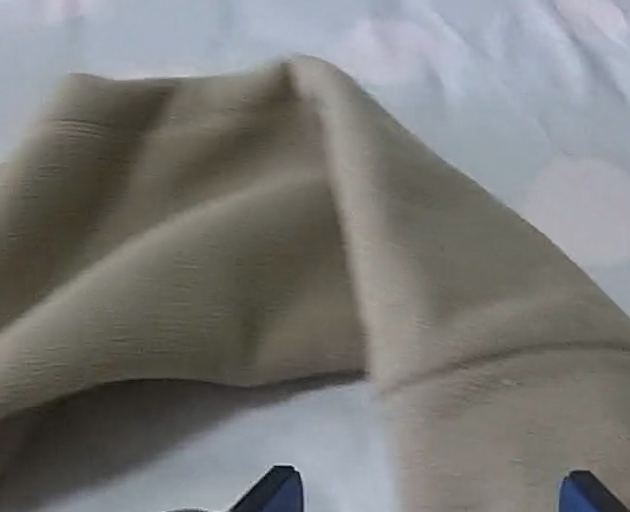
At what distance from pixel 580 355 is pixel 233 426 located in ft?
0.451

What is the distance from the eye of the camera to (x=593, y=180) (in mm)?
343

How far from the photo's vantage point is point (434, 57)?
42.0 cm

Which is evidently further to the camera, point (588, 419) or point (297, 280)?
point (297, 280)

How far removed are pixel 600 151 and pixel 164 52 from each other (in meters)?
0.284

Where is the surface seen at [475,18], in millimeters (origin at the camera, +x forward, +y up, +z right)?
(448, 163, 104)

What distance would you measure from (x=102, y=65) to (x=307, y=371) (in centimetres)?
28.4

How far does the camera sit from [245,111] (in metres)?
0.311

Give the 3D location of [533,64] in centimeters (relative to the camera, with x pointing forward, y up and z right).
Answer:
(41.1, 12.2, 13.2)

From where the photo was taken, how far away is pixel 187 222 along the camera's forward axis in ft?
0.922

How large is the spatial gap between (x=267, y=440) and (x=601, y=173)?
22.0 cm

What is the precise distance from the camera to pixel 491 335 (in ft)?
0.709

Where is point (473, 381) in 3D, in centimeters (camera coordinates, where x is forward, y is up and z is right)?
(21.1, -3.9, 4.9)

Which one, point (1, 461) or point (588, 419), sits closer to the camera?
point (588, 419)

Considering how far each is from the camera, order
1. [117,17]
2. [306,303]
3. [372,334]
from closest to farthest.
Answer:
[372,334] → [306,303] → [117,17]

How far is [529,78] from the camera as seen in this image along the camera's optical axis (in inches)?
15.77

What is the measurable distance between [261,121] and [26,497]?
0.191 meters

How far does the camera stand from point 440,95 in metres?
0.396

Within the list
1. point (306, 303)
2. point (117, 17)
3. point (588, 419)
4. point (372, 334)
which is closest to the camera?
point (588, 419)

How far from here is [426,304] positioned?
0.227 metres

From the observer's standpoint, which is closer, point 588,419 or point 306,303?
point 588,419

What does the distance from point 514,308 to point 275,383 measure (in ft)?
0.351

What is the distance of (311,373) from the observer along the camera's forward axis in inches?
11.01
